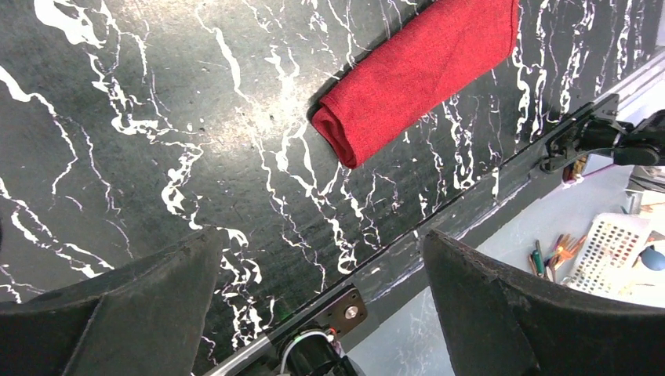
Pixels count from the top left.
The point at x=386, y=233 is at a depth of 18 inches.
Weighing the point at x=576, y=229 against the point at x=100, y=283 for camera distance, the nearer is the point at x=100, y=283.
Between the point at x=359, y=279 and the point at x=240, y=272, the greater distance from the camera belongs to the point at x=359, y=279.
In this image, the depth of the point at x=148, y=301 is roughly 3 inches.
The estimated distance from the point at x=576, y=229 to the point at x=125, y=88 is 35 inches.
The point at x=125, y=88 is at a depth of 10 inches.
The segment joining the point at x=240, y=272 and the point at x=148, y=301 has a length of 11 inches.
